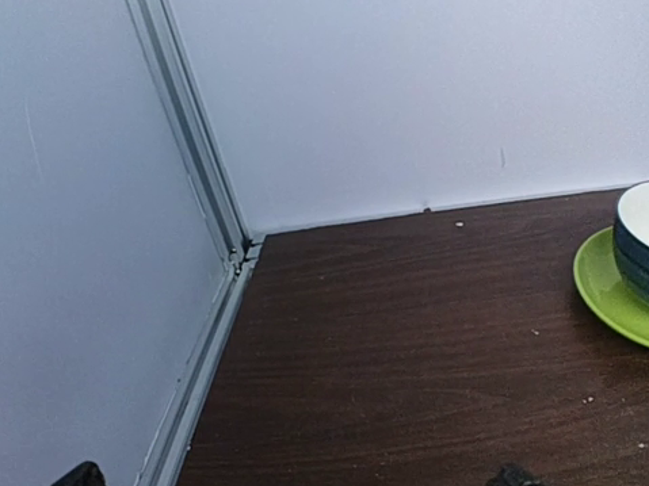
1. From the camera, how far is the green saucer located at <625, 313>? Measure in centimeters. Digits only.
26.6
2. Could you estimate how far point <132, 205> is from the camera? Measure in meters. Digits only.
0.355
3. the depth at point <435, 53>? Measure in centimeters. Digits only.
41.7
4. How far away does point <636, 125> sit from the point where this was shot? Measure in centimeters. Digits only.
41.3
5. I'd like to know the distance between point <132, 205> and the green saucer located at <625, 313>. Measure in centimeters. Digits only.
38.6
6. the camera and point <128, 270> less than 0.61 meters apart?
yes
